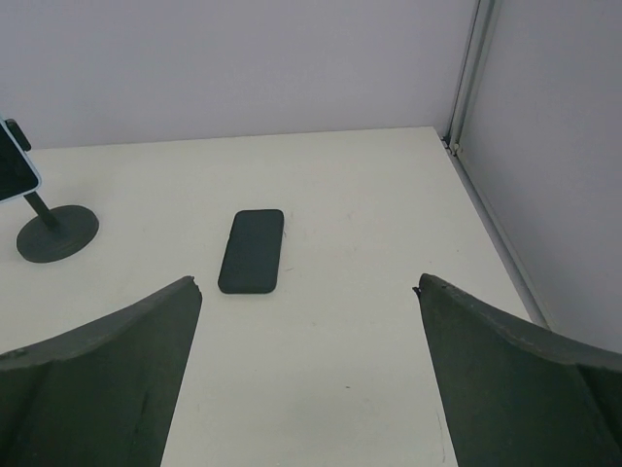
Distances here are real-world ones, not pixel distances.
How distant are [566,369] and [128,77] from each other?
2.544 ft

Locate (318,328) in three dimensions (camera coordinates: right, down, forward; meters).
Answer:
(0.007, 0.105, 0.444)

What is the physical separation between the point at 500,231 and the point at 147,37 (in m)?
0.649

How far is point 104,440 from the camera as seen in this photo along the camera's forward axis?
8.3 cm

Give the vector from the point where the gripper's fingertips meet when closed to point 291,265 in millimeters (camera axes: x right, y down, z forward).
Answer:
(-27, 18, 365)

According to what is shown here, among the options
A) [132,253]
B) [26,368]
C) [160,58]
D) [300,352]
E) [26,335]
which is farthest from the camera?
[160,58]

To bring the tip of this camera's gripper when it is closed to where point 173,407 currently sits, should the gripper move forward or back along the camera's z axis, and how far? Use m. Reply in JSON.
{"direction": "back", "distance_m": 0.027}

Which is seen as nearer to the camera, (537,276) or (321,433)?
(321,433)

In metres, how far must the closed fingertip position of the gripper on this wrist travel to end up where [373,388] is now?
0.285

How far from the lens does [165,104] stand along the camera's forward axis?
27.94 inches

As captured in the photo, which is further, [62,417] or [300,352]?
[300,352]

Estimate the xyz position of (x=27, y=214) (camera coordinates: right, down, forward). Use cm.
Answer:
(-46.8, -4.0, 61.7)

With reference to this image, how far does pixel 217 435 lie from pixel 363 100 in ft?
1.985

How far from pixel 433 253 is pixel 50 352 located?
491 millimetres

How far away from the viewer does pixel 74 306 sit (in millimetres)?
481

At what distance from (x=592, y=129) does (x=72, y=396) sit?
501mm

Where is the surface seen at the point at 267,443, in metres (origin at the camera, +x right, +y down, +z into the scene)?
(-0.042, 0.195, 0.359)

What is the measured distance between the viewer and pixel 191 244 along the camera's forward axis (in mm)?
550

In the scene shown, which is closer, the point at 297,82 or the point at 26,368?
the point at 26,368

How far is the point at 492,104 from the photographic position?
0.618 m

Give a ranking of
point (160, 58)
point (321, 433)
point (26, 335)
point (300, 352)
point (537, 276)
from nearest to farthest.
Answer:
1. point (321, 433)
2. point (300, 352)
3. point (26, 335)
4. point (537, 276)
5. point (160, 58)

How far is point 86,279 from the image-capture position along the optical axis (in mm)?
513

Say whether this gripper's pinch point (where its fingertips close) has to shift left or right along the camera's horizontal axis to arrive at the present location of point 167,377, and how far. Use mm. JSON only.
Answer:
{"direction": "left", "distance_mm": 44}

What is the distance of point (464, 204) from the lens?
58.3 centimetres

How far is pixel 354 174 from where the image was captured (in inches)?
25.61

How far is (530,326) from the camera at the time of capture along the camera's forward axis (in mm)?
93

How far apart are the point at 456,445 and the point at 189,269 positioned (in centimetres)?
45.8
